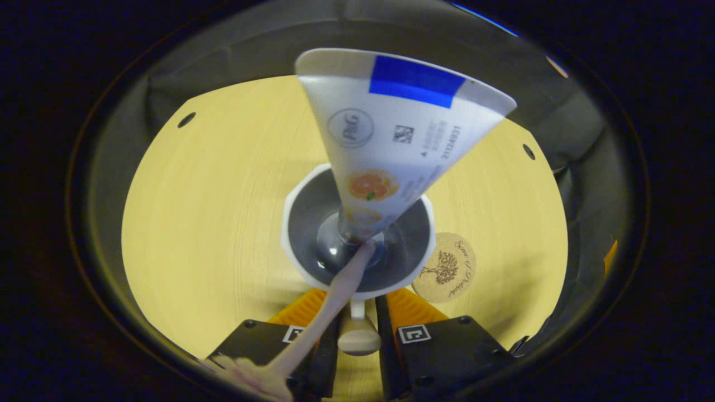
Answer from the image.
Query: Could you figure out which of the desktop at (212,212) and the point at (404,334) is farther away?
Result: the desktop at (212,212)
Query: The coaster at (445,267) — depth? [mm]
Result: 180 mm
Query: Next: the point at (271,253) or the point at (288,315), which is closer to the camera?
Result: the point at (288,315)
